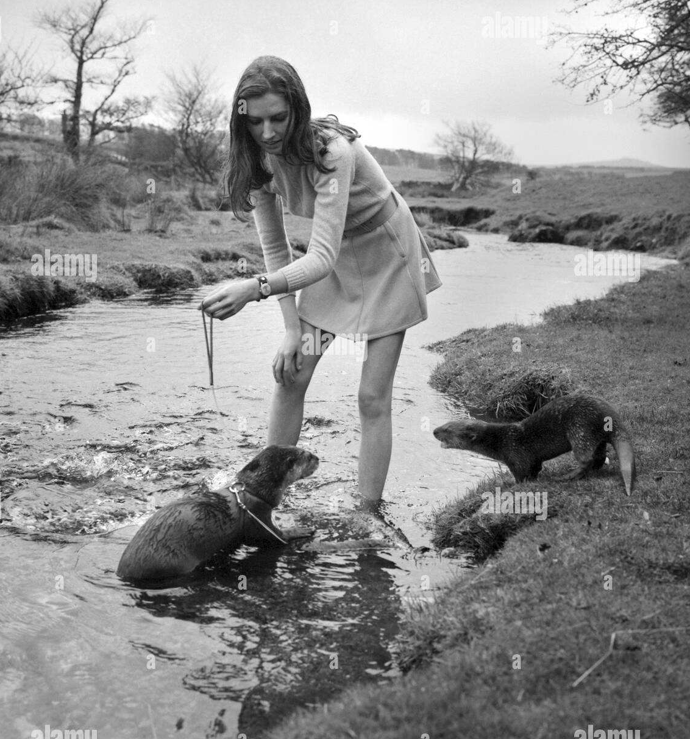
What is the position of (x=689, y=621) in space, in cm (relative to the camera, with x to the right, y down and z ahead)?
(149, 109, 339)

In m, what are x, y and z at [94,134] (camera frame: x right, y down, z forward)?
(-13.24, -12.41, 41.08)

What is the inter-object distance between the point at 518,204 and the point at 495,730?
53612 millimetres

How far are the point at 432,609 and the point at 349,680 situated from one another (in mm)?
598

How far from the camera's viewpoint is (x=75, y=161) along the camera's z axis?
31077mm

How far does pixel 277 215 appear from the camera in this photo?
523cm

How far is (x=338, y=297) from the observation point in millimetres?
5276

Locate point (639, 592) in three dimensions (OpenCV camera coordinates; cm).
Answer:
(138, 105, 368)

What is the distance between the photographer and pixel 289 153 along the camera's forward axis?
179 inches

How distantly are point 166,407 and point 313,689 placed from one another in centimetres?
534

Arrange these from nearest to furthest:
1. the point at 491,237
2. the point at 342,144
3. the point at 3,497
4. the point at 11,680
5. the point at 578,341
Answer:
the point at 11,680, the point at 342,144, the point at 3,497, the point at 578,341, the point at 491,237

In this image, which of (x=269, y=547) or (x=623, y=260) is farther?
(x=623, y=260)

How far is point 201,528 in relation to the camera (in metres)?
4.73

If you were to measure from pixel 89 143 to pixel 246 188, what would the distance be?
36173 mm

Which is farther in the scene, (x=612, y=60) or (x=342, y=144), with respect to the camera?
(x=612, y=60)

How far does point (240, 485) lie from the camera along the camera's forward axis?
16.9ft

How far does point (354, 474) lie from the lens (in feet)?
21.8

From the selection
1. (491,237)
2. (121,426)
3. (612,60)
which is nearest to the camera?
(121,426)

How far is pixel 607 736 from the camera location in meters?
2.70

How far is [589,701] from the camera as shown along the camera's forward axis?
2.84 meters

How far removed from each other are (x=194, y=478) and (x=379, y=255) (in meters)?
2.54

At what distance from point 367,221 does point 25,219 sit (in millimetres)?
18846

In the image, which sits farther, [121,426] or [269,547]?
[121,426]
